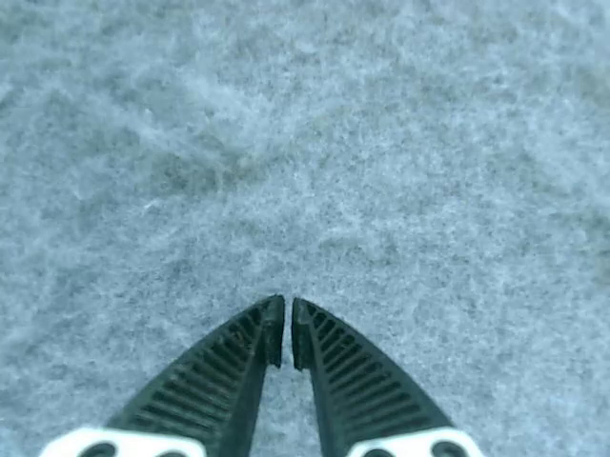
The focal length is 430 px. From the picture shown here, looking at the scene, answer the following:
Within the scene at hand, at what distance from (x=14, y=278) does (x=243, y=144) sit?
0.086 metres

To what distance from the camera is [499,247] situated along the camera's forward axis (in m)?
0.135

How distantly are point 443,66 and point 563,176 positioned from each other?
5.3 centimetres

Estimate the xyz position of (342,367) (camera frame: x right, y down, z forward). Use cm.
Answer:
(0.6, 3.0, 9.4)

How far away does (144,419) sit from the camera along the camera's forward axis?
0.078m

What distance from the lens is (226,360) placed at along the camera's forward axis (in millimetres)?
98

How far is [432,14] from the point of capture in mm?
147

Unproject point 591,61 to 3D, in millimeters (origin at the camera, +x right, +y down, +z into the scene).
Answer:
(92, -56, 143)

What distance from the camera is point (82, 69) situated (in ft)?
0.488

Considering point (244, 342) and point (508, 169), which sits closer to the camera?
point (244, 342)

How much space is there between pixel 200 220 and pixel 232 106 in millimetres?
40

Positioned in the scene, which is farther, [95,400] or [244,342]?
[95,400]

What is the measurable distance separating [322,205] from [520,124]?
0.229ft

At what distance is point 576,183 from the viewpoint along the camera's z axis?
0.137 meters

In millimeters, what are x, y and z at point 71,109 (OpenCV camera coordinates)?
(-83, -41, 147)

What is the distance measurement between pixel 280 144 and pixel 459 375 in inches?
3.61

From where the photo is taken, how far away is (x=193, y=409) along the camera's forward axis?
83 mm

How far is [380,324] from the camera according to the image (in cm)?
13.3

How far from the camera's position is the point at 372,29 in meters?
0.147

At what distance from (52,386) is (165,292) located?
4.4 cm
